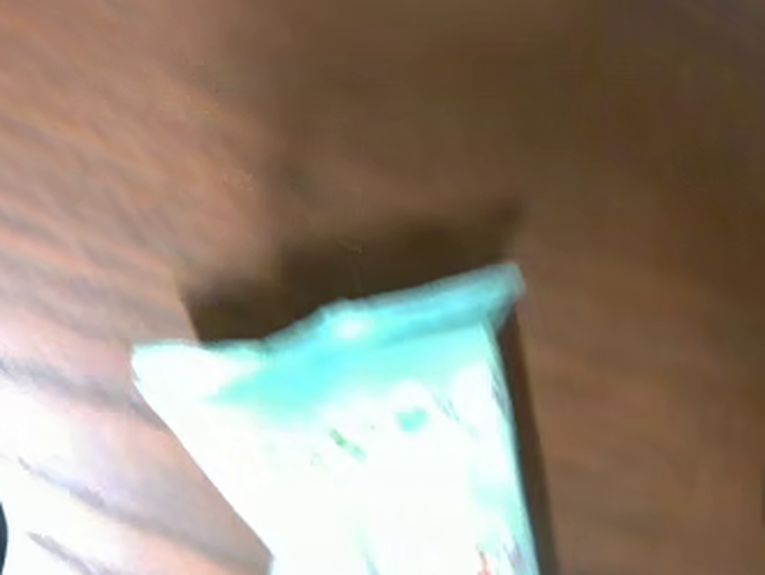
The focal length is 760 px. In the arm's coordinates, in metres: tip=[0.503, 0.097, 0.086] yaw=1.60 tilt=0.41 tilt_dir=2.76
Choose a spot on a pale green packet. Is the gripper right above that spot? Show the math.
Pale green packet: at (344, 423)
Going straight down, the gripper lands at: (303, 370)
Offset right in the image ≈ 0.010 m
Offset up in the image ≈ -0.011 m
Image right, in the arm's axes = (cos(yaw), sin(yaw)) = (cos(1.60), sin(1.60)) = (-0.029, 1.000)
Image up, in the arm's axes = (-sin(yaw), cos(yaw)) = (-1.000, -0.029)
Move = offset right * image right + offset up * image up = 0.010 * (-0.029, 1.000) + (-0.011) * (-1.000, -0.029) = (0.011, 0.010) m
Goal = tip + move = (0.503, 0.097) + (0.011, 0.010) = (0.514, 0.107) m
Distance to move = sqrt(0.011^2 + 0.010^2) = 0.015 m
Lined up (within 0.02 m)? 0.015 < 0.02, so yes
